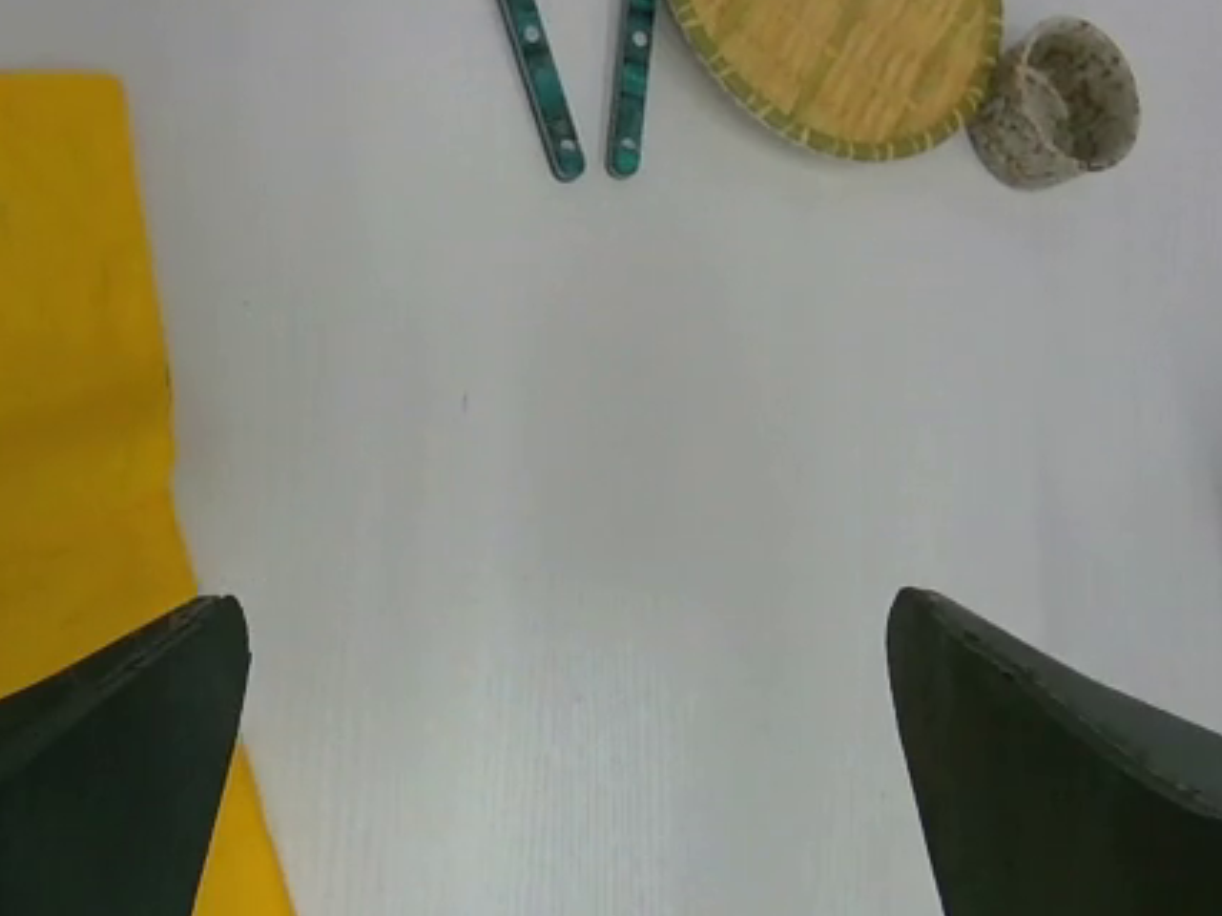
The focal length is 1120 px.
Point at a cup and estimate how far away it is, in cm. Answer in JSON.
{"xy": [1060, 118], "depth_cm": 53.7}
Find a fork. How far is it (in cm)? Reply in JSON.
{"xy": [545, 104], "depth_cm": 43.4}
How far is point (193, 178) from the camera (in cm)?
38.6
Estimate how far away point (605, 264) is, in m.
0.442
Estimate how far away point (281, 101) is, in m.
0.402
